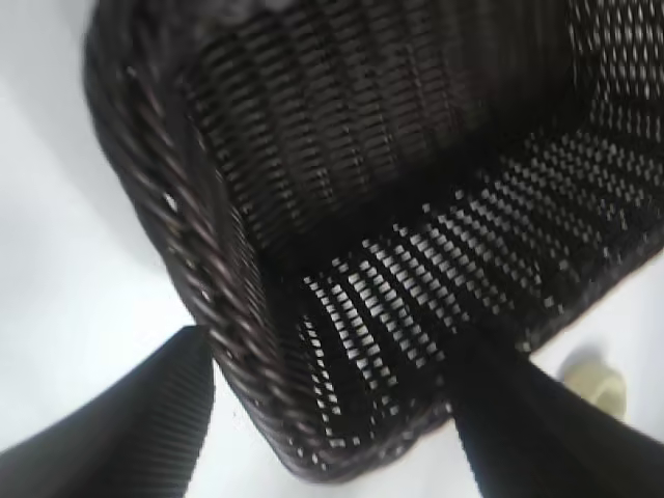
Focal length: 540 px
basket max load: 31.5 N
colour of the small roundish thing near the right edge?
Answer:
pale yellow
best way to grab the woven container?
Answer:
Pinch it by the thick braided rim, gently enough not to crush the weave.
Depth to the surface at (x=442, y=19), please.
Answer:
Approx. 27.4 centimeters.
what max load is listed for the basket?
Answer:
The listed max load is 31.5 N.
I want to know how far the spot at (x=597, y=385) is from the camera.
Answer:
Approx. 46.0 centimeters.
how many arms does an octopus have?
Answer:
An octopus has eight arms.
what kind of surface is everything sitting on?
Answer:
It's a plain, smooth white surface.
